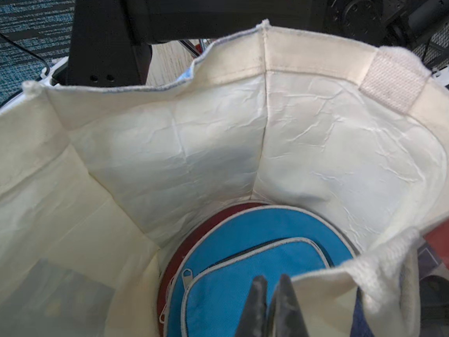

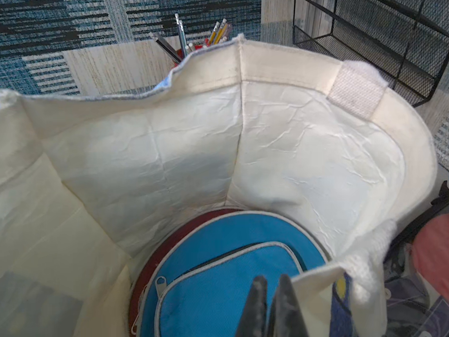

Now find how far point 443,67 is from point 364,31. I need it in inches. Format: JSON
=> {"estimate_in": 8.1}
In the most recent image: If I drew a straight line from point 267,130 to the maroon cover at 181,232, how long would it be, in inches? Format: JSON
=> {"estimate_in": 6.7}
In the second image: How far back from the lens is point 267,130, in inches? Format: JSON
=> {"estimate_in": 10.3}
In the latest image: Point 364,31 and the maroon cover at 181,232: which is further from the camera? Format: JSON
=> {"estimate": "point 364,31"}
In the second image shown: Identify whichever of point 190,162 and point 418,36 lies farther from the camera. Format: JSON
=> {"estimate": "point 418,36"}
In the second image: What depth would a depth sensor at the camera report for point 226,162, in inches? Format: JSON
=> {"estimate_in": 12.1}
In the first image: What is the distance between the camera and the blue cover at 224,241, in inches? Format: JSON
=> {"estimate_in": 12.8}
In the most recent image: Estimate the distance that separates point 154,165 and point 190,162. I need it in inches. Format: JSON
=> {"estimate_in": 1.4}
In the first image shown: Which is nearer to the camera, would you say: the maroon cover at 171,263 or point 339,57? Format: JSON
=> {"estimate": "point 339,57"}
